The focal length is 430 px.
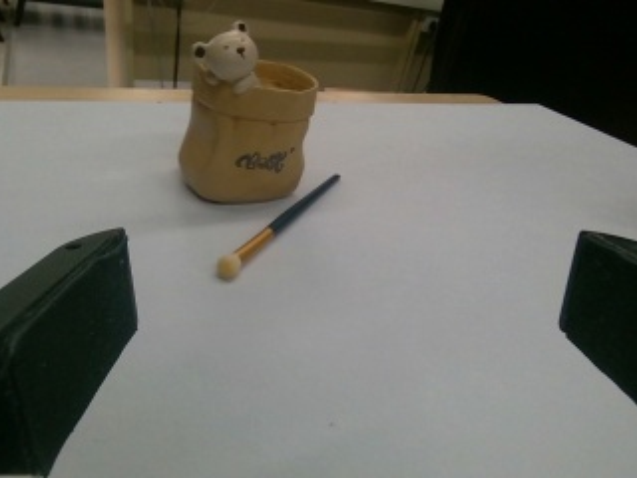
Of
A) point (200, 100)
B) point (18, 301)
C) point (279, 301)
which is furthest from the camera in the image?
point (200, 100)

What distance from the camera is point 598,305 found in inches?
3.42

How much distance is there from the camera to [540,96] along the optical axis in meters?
1.267

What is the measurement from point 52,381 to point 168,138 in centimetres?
30.8

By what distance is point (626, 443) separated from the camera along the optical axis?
7.49 inches

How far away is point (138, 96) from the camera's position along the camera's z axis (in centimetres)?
45.8

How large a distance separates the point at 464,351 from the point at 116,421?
15.8 cm

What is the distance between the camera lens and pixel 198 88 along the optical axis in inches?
9.91

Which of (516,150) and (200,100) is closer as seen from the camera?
(200,100)

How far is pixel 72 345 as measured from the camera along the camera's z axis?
68 millimetres

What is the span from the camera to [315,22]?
1.669 m

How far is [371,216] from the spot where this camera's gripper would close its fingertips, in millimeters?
198

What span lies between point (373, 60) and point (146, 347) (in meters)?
1.923

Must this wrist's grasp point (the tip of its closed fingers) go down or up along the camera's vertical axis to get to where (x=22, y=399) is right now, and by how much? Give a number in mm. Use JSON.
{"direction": "down", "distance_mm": 20}

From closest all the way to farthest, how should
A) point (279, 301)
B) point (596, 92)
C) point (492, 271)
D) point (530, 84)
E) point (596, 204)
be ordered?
point (279, 301)
point (492, 271)
point (596, 204)
point (596, 92)
point (530, 84)

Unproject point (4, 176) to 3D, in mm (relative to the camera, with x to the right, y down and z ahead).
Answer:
(-192, -38, 255)

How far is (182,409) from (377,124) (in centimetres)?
38.2

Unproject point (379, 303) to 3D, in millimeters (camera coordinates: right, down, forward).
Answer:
(32, 34, 231)

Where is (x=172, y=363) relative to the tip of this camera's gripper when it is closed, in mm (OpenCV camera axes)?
(-65, 49, 62)

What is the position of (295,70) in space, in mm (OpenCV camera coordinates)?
(-16, -115, 294)

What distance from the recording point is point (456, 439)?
0.569ft

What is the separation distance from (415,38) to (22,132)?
1.858m

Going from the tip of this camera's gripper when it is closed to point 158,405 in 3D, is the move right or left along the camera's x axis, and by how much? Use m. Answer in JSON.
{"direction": "left", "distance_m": 0.065}

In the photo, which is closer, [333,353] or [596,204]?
[333,353]

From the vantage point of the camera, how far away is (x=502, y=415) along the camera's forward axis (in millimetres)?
188

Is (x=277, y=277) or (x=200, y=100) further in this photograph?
(x=200, y=100)

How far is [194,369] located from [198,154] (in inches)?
5.48
